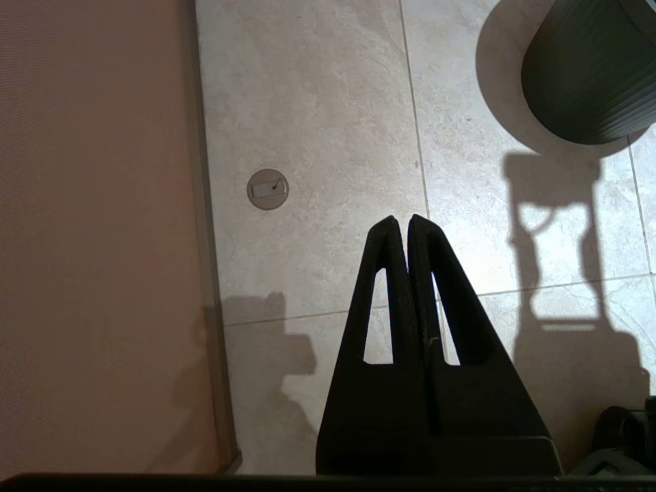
pixel 219,339 compared to the bin at pixel 602,83, nearer: The bin at pixel 602,83
measured depth of pixel 391,126: 64 centimetres
camera depth of pixel 607,31: 41 centimetres
nearer of pixel 176,346 and pixel 37,452: Pixel 37,452
measured depth of pixel 26,206: 29 centimetres
pixel 219,460 camera range: 57 centimetres
